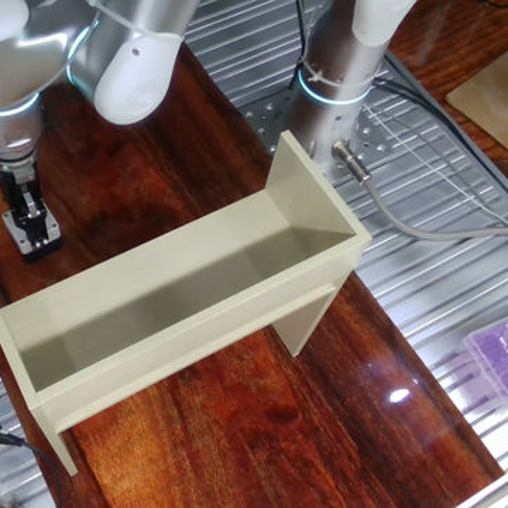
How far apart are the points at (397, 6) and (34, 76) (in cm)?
51.3
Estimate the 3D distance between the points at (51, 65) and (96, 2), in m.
0.092
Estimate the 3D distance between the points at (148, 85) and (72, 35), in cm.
10.2
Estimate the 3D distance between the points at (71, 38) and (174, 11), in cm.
12.8
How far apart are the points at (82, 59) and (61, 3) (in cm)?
7.0
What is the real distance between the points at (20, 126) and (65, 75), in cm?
9.5
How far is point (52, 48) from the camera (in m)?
0.738
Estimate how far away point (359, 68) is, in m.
1.007
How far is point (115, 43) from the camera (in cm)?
70.6
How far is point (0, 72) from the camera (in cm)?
73.7
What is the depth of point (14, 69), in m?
0.743
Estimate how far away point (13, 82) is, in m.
0.757
